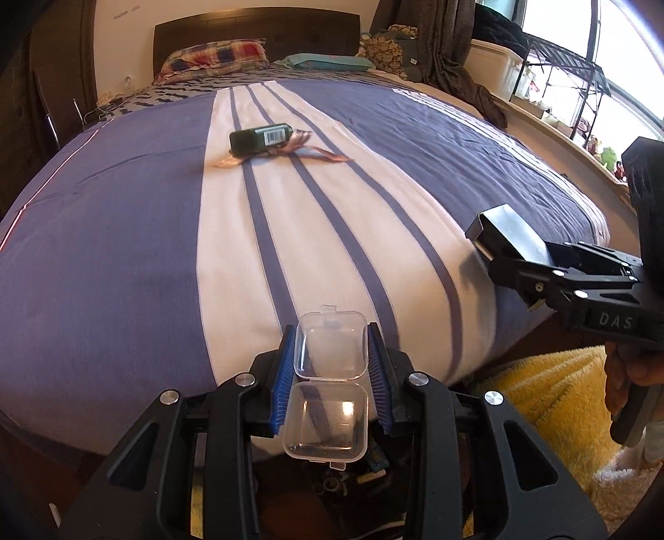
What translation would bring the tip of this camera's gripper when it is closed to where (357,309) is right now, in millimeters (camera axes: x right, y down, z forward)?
(14, -12, 10)

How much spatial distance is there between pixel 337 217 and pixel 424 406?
0.150 m

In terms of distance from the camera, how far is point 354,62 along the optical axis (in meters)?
1.229

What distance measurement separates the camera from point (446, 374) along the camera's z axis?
168 mm

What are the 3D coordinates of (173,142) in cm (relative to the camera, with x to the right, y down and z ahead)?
(-23.7, -18.7, 29.4)

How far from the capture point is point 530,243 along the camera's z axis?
5.57 inches

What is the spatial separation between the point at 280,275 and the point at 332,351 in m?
0.057

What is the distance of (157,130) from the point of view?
345mm

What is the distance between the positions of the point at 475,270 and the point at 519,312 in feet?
0.243

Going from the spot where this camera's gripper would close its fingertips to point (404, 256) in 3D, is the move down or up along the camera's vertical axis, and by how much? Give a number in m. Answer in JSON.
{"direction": "up", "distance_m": 0.043}

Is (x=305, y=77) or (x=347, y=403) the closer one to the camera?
(x=347, y=403)

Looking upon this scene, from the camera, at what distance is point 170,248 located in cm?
15.6

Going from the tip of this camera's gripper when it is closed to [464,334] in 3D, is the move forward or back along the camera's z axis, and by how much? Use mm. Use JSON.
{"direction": "forward", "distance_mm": 31}

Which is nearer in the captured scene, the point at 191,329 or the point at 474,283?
the point at 191,329

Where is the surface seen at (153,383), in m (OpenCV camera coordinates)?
(-0.099, 0.063, 0.105)

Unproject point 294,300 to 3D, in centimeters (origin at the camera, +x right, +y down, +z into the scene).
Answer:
(-2.1, 1.8, 13.9)

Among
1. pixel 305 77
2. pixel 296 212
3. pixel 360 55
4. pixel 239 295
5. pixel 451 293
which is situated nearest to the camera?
pixel 239 295

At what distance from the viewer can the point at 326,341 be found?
11.8 centimetres

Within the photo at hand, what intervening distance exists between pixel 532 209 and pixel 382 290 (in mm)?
260

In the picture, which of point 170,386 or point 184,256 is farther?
point 184,256

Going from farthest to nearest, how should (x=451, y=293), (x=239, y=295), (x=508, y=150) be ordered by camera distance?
(x=508, y=150), (x=451, y=293), (x=239, y=295)

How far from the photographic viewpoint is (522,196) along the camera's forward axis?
260 millimetres

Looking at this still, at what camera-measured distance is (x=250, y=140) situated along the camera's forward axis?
0.755 feet

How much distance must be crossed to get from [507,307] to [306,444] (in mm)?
184

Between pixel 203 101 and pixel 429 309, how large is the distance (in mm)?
707

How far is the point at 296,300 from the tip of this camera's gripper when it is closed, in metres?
0.028

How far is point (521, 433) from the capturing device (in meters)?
0.043
